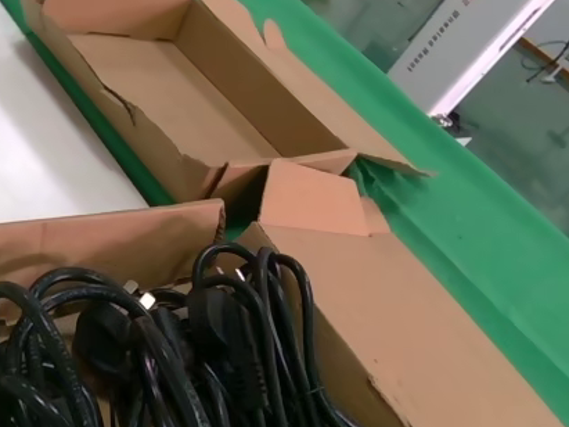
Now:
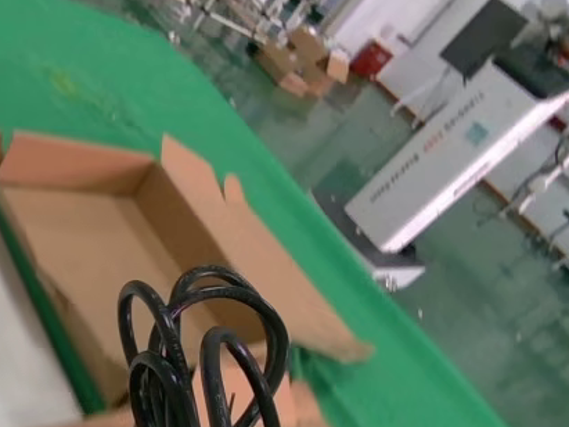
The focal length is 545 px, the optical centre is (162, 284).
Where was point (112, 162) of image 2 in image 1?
[151, 0]
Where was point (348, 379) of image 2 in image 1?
[413, 201]
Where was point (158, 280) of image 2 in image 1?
[213, 112]
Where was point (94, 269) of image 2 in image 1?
[150, 103]
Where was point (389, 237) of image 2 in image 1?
[432, 105]
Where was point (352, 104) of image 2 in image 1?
out of view
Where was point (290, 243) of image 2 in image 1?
[337, 85]
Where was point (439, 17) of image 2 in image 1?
out of view
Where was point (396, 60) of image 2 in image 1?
out of view
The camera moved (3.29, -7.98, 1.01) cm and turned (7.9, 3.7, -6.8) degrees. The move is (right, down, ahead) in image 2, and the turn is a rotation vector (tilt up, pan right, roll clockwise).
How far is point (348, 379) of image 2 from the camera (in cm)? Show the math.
Same point in image 1: (413, 201)
Lens distortion: small
Corrected for the turn = (413, 201) rotated by (-7.9, -3.7, 6.8) degrees = (373, 305)
Disparity in y = 305 - 379 = -74 px
Pixels from centre = 305 - 284 = 21 px
Depth = (focal length * move down - pixels from centre * move ahead) / disparity = (545 * (-7.98) - 21 * 1.01) / (-74) = (-4349.1 - 21.21) / (-74) = -4370.31 / (-74) = 59.1 cm
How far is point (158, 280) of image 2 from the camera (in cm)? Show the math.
Same point in image 1: (213, 112)
Lens distortion: small
Corrected for the turn = (213, 112) rotated by (-7.9, -3.7, 6.8) degrees = (192, 197)
Disparity in y = 197 - 280 = -83 px
Pixels from centre = 197 - 284 = -87 px
Depth = (focal length * move down - pixels from centre * move ahead) / disparity = (545 * (-7.98) - (-87) * 1.01) / (-83) = (-4349.1 - (-87.87)) / (-83) = -4261.23 / (-83) = 51.3 cm
